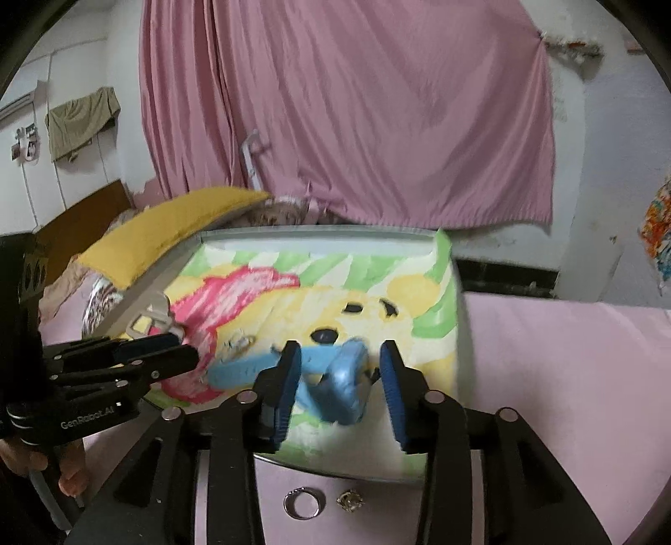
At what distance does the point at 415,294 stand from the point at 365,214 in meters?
1.130

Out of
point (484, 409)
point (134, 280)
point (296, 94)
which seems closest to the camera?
point (484, 409)

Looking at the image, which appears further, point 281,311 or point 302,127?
point 302,127

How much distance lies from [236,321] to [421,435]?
210mm

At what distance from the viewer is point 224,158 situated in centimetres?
133.3

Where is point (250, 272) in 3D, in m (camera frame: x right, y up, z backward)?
(-0.105, 0.012, -0.302)

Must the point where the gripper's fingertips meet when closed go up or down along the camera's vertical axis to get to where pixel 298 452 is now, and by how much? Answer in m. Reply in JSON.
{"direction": "down", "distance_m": 0.064}

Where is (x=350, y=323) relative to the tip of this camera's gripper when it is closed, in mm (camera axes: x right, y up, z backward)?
(10, 2, -87)

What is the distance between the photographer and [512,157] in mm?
866

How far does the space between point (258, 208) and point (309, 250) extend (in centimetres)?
65.6

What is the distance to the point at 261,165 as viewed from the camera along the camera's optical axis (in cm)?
128.7

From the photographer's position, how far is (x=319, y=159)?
3.931 feet

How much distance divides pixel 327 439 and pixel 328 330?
9.4 centimetres

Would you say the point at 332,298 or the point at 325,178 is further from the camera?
the point at 325,178

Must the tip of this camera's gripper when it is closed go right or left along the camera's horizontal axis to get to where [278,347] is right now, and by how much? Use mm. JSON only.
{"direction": "left", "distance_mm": 49}

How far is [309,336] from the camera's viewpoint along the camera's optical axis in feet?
0.684

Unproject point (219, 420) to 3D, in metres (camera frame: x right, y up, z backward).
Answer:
(-0.034, -0.040, -0.061)

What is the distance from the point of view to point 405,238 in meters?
0.286

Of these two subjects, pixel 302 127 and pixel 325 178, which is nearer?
pixel 302 127

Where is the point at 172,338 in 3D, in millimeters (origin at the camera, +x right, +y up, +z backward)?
(-128, -43, -166)

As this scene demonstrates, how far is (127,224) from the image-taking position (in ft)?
1.826

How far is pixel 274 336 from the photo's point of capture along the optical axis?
21.1cm

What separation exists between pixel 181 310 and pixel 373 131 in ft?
3.645

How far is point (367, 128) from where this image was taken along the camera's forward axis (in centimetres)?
102.7

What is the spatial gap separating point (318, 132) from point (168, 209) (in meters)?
0.818

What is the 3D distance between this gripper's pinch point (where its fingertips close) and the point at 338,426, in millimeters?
52

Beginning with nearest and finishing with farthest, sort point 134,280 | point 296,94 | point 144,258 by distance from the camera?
point 134,280 → point 144,258 → point 296,94
